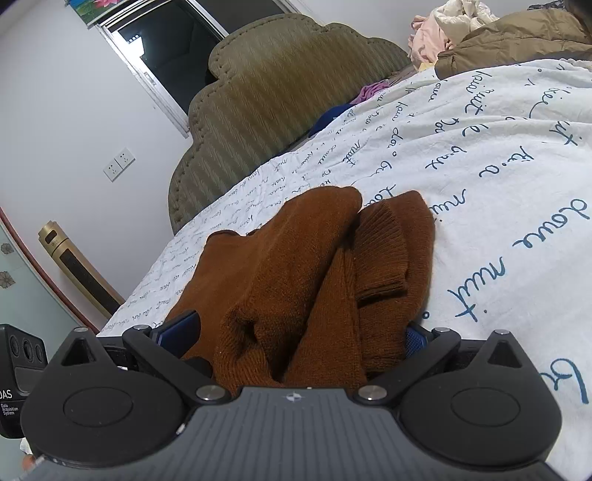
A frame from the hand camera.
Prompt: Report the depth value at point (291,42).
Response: Roughly 1352mm.

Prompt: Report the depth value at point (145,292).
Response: Roughly 562mm.

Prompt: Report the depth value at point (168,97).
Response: Roughly 1244mm.

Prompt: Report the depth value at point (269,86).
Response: Roughly 1360mm.

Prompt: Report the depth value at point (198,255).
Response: Roughly 524mm.

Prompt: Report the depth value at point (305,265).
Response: Roughly 128mm.

